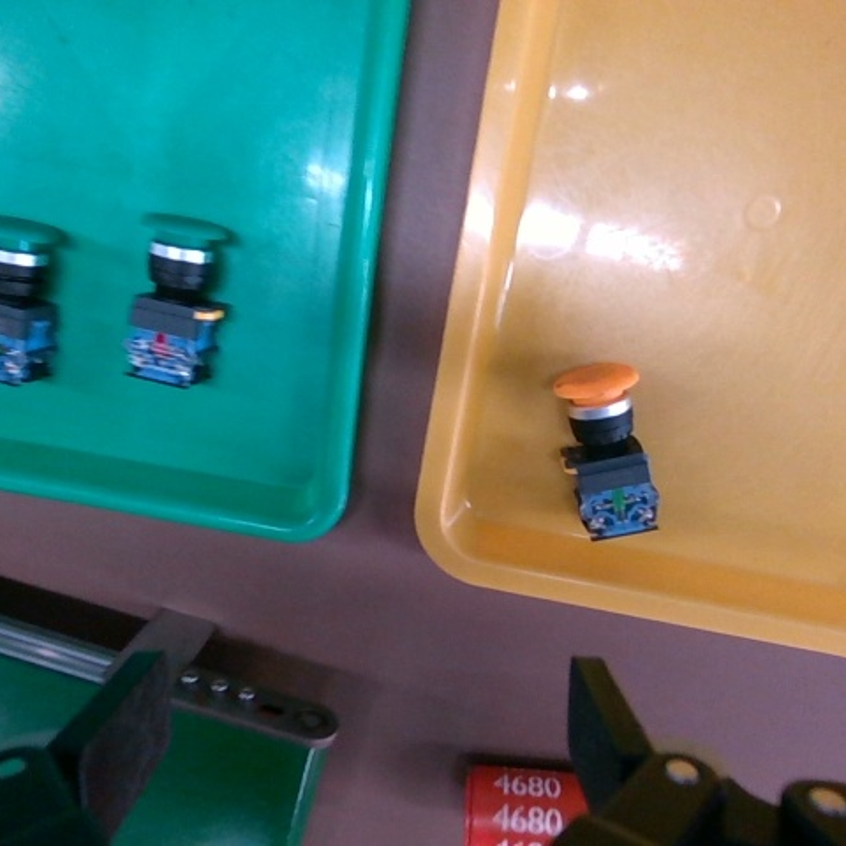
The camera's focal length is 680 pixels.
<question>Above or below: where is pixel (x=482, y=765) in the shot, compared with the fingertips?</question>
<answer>Below</answer>
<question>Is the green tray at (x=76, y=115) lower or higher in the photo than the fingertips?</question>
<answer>Higher</answer>
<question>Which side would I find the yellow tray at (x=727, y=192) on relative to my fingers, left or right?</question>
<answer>Right</answer>
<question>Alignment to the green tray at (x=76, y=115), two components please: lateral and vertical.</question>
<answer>Left: 15.5cm, up: 19.1cm</answer>
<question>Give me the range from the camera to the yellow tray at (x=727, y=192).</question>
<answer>30.8cm</answer>
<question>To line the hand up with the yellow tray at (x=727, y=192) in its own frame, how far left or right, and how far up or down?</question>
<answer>Right: 15.2cm, up: 14.8cm</answer>
